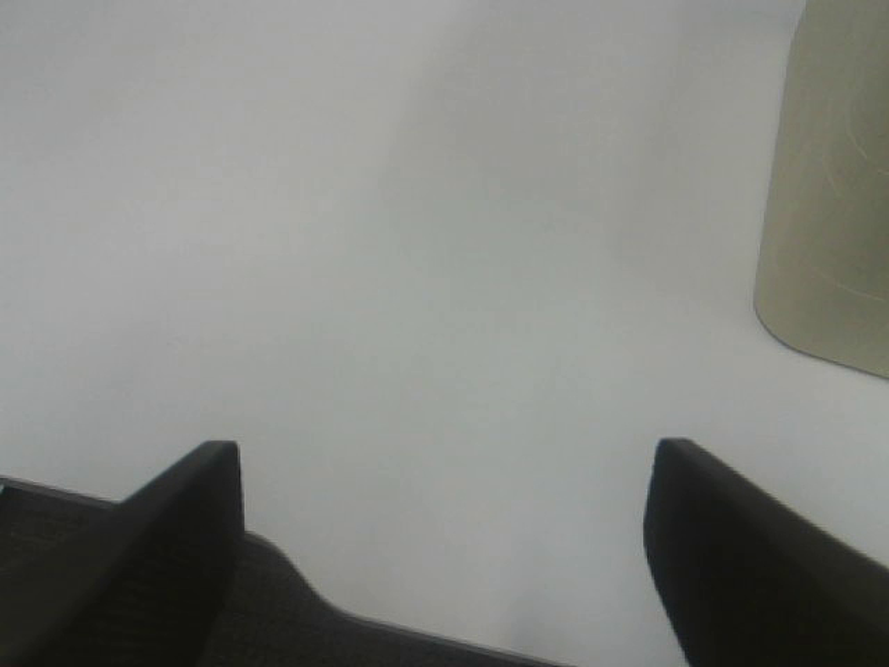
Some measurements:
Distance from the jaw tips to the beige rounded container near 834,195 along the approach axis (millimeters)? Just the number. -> 201
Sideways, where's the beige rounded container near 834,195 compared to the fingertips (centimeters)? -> right: 17.5
